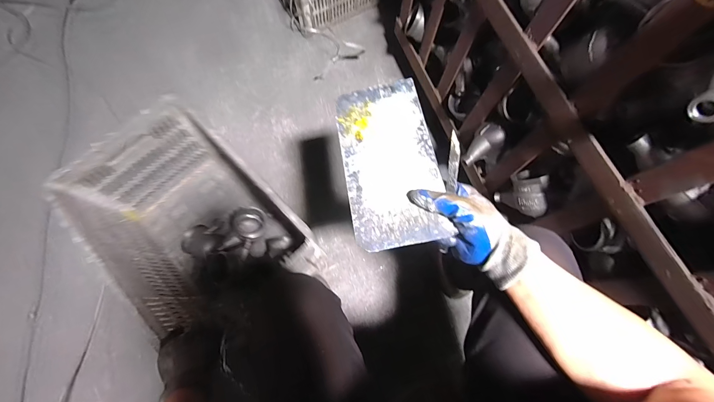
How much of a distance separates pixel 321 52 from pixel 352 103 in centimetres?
69.5

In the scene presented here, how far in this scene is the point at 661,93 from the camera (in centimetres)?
36.7

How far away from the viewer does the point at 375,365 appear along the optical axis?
72.9 cm

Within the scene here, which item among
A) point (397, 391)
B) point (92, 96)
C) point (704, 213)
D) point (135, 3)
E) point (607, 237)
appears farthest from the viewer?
point (135, 3)

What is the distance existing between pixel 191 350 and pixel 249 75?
2.741ft

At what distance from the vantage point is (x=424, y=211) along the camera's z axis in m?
0.365

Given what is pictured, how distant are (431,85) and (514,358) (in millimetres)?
683

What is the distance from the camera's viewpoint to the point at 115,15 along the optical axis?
1.054m

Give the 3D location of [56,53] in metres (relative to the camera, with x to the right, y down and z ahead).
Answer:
(-0.971, -0.477, 0.981)

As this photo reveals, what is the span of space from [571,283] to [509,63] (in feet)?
1.344

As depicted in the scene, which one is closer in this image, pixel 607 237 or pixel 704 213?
pixel 704 213

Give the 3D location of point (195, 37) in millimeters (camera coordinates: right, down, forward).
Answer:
(-565, -574, 1062)

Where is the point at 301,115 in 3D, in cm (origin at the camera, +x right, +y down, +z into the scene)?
(-17.2, -26.7, 94.5)

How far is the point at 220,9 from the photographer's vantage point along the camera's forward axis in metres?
1.088

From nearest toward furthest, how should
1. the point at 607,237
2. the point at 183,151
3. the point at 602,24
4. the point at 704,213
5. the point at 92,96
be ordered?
the point at 704,213
the point at 602,24
the point at 607,237
the point at 183,151
the point at 92,96

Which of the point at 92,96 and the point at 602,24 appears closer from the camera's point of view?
the point at 602,24

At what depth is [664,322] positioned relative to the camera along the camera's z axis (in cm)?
43.7

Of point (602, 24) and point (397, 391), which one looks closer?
point (602, 24)

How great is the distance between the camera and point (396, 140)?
1.354 ft

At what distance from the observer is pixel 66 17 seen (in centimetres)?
102.6

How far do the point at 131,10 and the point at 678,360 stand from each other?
1.574m

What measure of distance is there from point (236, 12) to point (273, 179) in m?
0.667

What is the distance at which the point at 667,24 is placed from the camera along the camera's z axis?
0.316 metres
